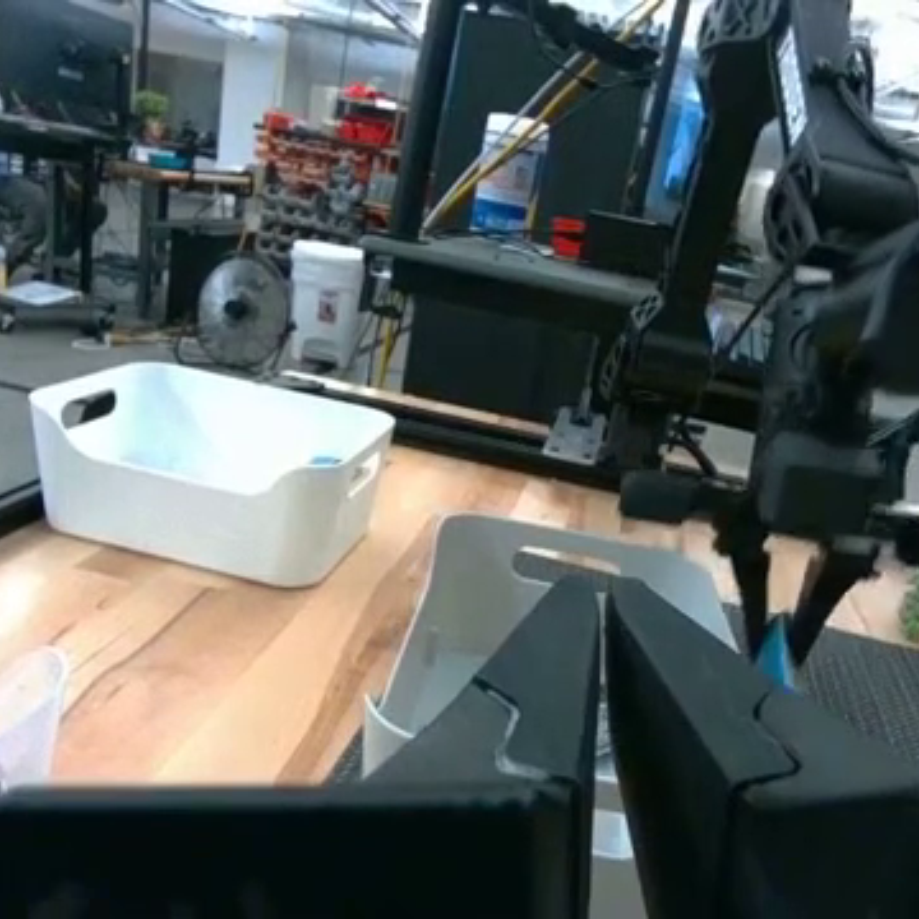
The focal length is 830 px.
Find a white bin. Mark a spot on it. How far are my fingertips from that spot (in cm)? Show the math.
Where the fingertips would meet: at (602, 613), depth ≈ 11.0 cm
White bin: at (276, 519), depth ≈ 58.4 cm
Ahead = object depth - fingertip depth = 58.4 - 11.0 = 47.4 cm
Right of the fingertips ≈ -18.6 cm
Down from the fingertips ≈ 1.7 cm
Distance = sqrt(ahead^2 + right^2 + down^2) = sqrt(47.4^2 + (-18.6)^2 + 1.7^2) = 50.9 cm
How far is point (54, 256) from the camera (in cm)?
408.4
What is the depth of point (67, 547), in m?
0.591
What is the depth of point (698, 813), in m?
0.066
